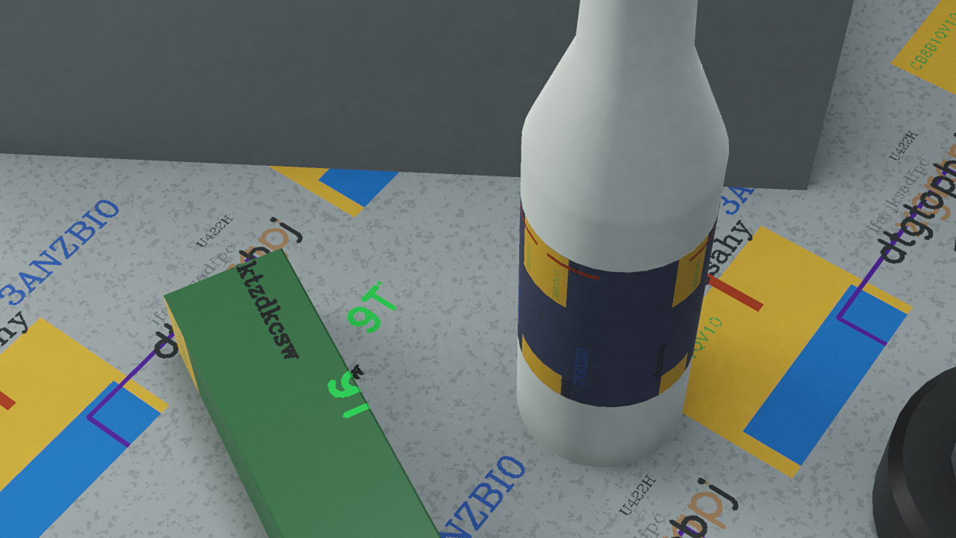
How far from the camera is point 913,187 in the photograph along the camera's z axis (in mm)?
633

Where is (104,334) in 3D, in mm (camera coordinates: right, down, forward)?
(-138, 24, 596)

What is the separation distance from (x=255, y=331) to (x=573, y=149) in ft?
0.515

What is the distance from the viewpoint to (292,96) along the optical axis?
608 mm

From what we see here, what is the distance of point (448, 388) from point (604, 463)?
6.3cm

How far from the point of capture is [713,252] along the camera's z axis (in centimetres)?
61.5

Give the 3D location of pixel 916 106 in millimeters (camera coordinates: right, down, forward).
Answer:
(179, -66, 658)

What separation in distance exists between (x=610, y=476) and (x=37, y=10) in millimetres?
263

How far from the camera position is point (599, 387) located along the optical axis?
20.43 inches

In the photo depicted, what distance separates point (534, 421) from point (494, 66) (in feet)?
0.427

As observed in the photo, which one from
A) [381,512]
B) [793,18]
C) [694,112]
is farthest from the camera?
[793,18]

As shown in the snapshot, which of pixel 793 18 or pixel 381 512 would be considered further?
pixel 793 18

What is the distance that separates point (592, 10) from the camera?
16.26 inches

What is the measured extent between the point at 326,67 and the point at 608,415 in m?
0.169

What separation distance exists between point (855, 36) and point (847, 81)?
2.6cm

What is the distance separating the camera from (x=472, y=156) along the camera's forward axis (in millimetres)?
629

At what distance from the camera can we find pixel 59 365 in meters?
0.588

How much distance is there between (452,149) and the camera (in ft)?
2.056

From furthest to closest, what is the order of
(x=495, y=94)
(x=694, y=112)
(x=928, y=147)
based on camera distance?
(x=928, y=147) > (x=495, y=94) > (x=694, y=112)

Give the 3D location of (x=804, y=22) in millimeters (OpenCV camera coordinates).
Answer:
(113, -86, 559)

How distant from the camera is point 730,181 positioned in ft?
2.070
